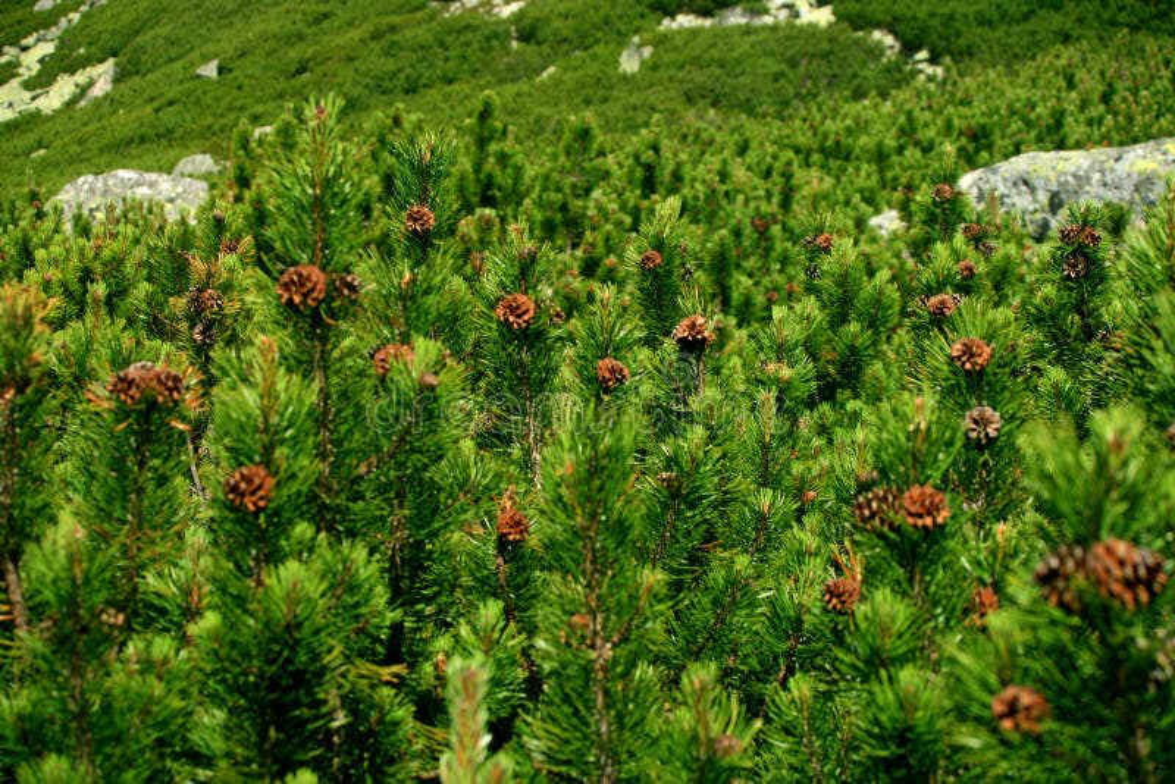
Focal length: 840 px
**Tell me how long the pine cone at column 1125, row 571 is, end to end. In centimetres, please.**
4.3 centimeters.

